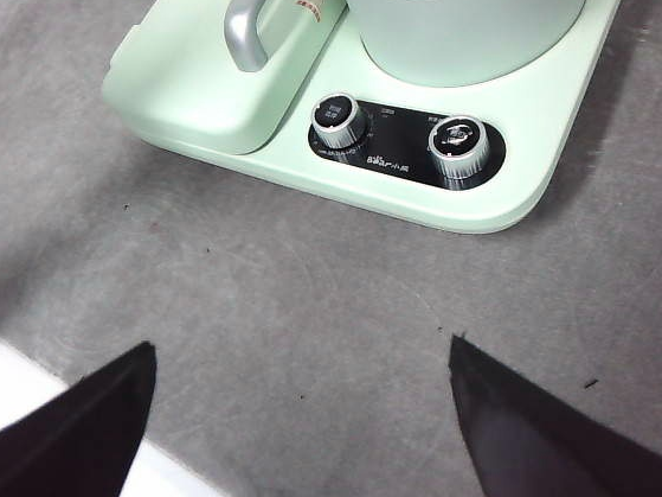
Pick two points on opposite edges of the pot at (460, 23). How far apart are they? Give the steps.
Physical size ≈ 13.9 cm
Edge pixels: (353, 16), (577, 16)
Apparent size = 577 − 353 = 224 px
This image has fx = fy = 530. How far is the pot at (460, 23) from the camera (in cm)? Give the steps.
Depth = focal length × physical size ÷ apparent size = 530 × 13.9 ÷ 224 = 32.9 cm
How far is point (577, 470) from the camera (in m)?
0.074
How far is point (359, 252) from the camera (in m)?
0.388
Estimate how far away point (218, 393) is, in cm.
37.9
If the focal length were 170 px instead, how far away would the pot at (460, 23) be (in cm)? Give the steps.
Depth = focal length × physical size ÷ apparent size = 170 × 13.9 ÷ 224 = 10.5 cm
